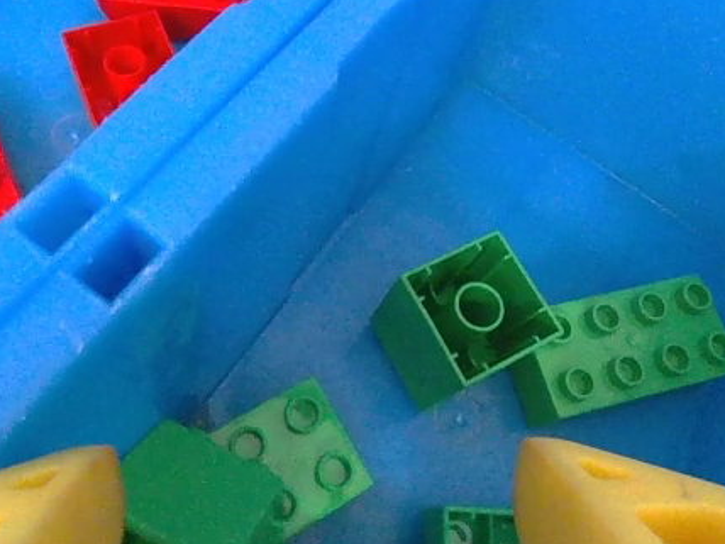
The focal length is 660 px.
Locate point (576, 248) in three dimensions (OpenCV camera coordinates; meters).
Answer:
(0.073, -0.008, 0.231)

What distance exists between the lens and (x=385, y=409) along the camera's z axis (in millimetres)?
199

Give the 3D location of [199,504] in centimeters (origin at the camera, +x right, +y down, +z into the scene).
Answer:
(-3.4, 4.8, 13.8)

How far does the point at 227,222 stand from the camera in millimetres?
105

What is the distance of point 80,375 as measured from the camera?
0.288 feet

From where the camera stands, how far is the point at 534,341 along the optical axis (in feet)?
0.560

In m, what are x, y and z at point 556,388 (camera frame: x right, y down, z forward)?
(0.054, 0.032, 0.192)

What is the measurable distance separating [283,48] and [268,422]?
9.8 cm

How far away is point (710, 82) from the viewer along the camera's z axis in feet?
0.633

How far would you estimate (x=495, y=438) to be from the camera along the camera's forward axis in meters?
0.203

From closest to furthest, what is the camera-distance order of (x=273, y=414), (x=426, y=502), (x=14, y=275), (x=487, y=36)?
(x=14, y=275) → (x=273, y=414) → (x=426, y=502) → (x=487, y=36)

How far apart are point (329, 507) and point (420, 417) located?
1.73 inches

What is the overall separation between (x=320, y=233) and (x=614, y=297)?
91 mm

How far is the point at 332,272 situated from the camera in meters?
0.210

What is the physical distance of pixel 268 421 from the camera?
0.557 feet

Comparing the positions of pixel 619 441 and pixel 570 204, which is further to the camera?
pixel 570 204

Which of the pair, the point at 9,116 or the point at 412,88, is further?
the point at 9,116

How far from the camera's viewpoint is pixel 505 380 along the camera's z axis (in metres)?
0.209

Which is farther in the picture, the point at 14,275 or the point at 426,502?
the point at 426,502

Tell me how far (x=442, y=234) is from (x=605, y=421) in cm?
7.6

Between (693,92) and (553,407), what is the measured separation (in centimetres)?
10.1

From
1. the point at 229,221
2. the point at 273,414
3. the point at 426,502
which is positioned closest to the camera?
the point at 229,221

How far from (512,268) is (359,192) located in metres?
0.052
